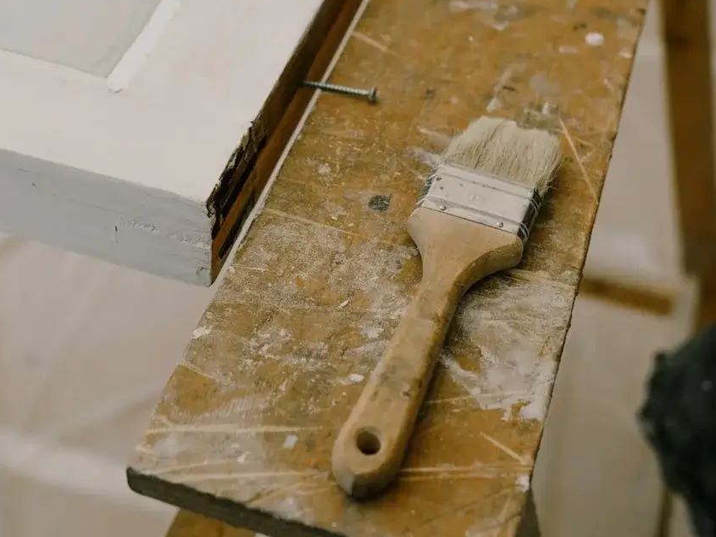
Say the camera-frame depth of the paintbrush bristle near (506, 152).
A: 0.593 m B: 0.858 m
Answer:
B
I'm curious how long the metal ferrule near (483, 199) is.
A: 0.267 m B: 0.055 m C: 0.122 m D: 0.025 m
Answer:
B
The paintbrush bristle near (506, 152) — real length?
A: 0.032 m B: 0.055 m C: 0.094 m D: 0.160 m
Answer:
B
